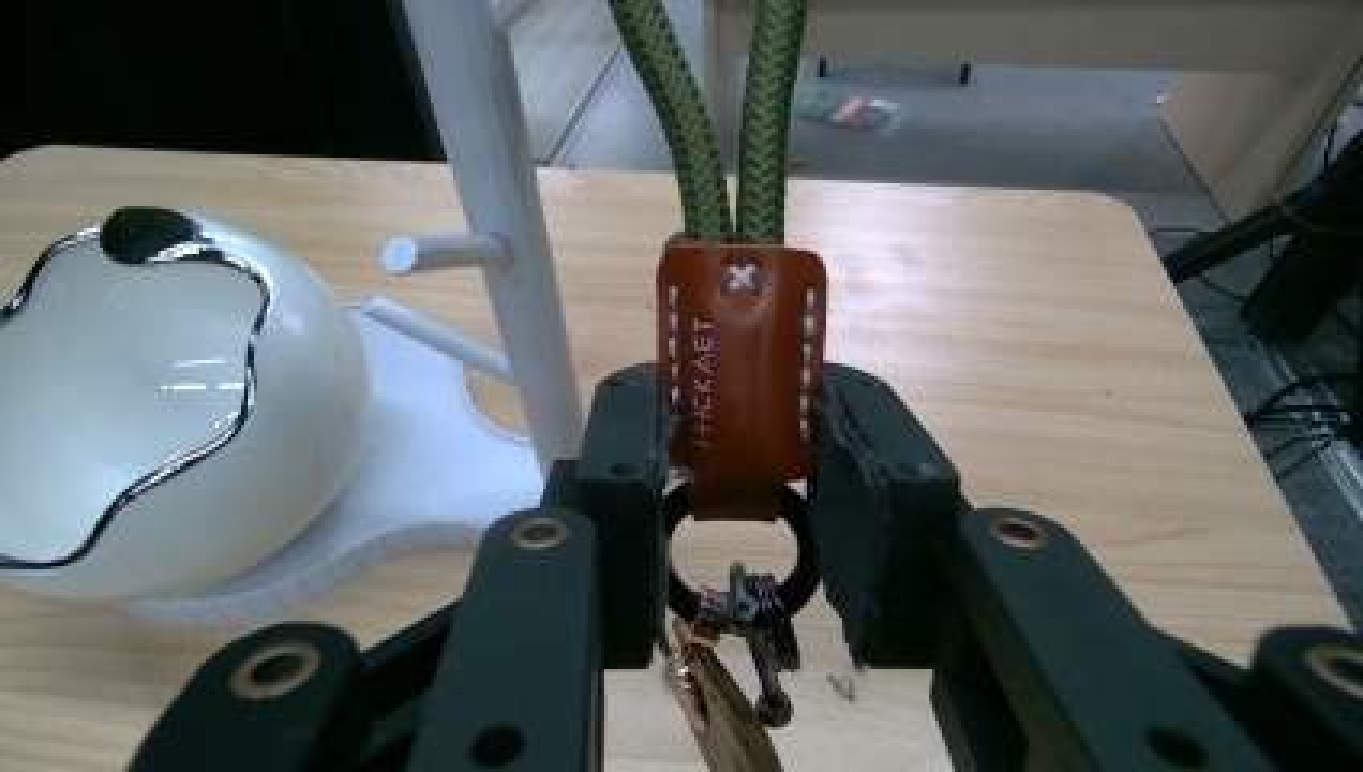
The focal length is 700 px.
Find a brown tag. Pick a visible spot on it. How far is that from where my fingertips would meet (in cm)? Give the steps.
Where the fingertips would meet: pixel (735, 426), depth: about 11.2 cm
Brown tag: pixel (740, 294), depth: about 9.1 cm
Forward = object depth - fingertip depth = 9.1 - 11.2 = -2.1 cm
Right of the fingertips: about -0.1 cm
Down from the fingertips: about -1.8 cm
Total distance = sqrt(forward^2 + right^2 + down^2) = sqrt((-2.1)^2 + (-0.1)^2 + (-1.8)^2) = 2.8 cm
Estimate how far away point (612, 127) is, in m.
1.887
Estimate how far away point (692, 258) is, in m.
0.091
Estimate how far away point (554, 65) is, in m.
2.177
